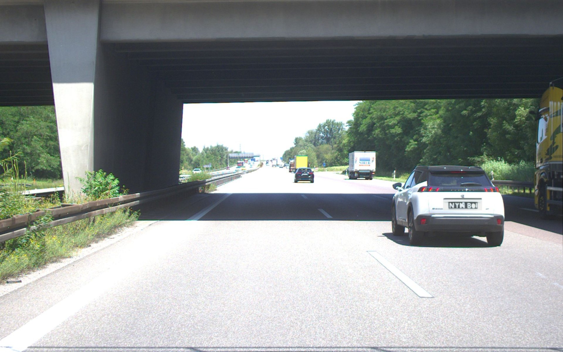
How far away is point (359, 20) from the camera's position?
2697 cm

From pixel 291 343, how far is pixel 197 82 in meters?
35.4

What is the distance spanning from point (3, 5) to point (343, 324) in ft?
63.0

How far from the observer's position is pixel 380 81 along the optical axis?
43935mm

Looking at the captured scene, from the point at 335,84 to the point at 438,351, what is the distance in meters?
36.0

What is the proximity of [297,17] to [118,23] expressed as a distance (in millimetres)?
4747

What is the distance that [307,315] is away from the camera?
10.3m

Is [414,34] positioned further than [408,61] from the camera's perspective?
No

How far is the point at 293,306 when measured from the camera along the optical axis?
11.0 m

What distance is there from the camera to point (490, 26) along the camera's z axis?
89.3 feet

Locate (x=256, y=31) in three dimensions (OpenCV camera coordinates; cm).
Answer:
(-61, -374, 2679)

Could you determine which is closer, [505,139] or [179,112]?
[179,112]

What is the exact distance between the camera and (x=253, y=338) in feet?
29.2

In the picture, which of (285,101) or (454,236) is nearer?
(454,236)

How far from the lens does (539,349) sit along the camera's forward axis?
27.7 feet

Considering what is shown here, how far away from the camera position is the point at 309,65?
37548 mm

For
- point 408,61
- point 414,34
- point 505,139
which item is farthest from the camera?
point 505,139

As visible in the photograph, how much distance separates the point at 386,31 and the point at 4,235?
15994mm

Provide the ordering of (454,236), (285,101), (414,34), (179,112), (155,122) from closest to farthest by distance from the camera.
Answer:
1. (454,236)
2. (414,34)
3. (155,122)
4. (179,112)
5. (285,101)

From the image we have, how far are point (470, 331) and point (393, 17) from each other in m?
18.7

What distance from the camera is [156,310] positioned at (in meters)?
10.5

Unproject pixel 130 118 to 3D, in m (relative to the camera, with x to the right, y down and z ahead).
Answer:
(-4.67, -1.67, 31.34)

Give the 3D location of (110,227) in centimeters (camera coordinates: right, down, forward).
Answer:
(-346, 112, 2051)
